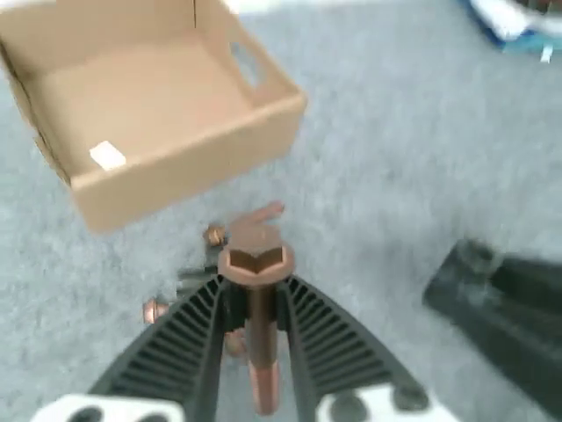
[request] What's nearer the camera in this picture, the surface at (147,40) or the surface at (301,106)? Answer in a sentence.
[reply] That would be the surface at (301,106).
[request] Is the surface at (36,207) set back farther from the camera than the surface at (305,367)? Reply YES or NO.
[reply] YES.
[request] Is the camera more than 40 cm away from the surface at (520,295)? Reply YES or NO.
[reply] NO.
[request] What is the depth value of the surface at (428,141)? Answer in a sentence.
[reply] It's about 42.6 cm away.
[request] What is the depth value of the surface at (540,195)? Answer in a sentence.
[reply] I'd say 41.8 cm.
